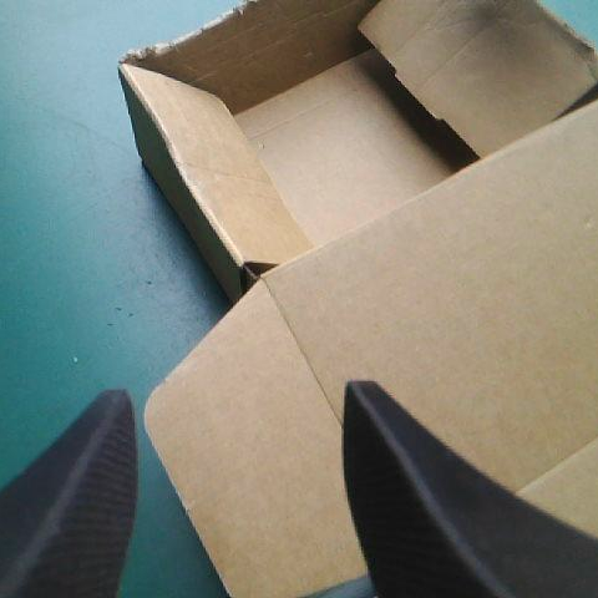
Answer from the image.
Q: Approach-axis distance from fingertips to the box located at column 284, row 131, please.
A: 43.2 centimeters.
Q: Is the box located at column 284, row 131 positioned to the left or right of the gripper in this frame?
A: Right.
